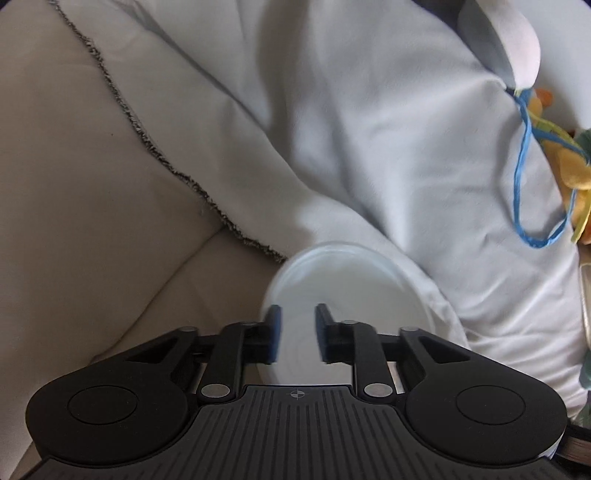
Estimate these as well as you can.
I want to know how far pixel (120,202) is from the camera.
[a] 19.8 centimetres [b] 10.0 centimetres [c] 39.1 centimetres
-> [a] 19.8 centimetres
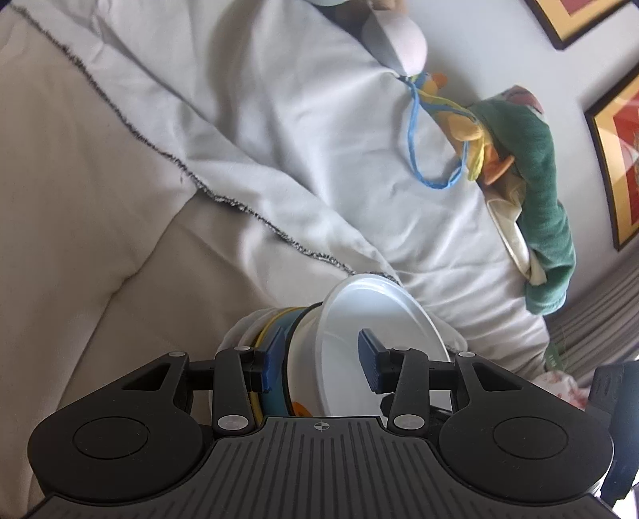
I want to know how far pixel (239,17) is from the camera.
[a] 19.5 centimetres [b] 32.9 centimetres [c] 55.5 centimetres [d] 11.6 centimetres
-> [b] 32.9 centimetres
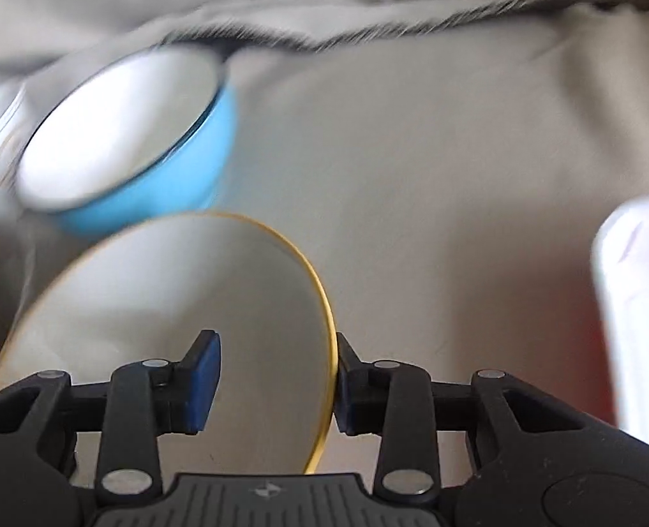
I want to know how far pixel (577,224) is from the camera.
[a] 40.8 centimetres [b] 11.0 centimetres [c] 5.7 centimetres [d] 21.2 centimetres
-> [d] 21.2 centimetres
